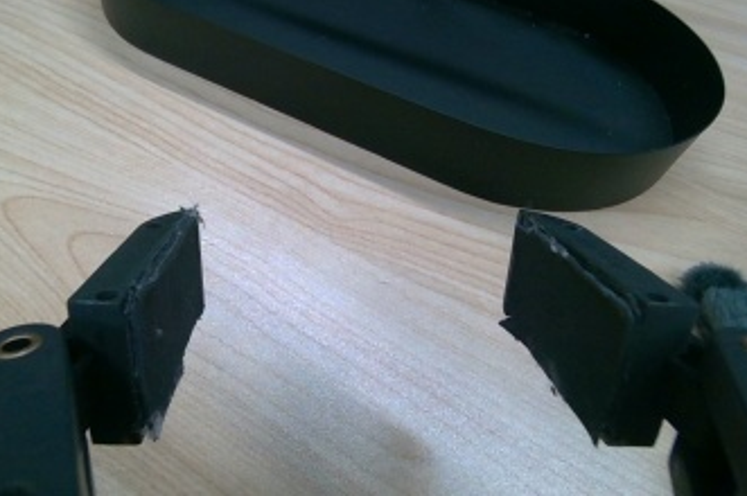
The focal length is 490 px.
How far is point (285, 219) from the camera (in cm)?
16.8
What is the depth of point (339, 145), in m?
0.195
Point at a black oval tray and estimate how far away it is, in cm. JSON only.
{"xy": [493, 66], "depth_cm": 23.7}
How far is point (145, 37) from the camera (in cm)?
21.9
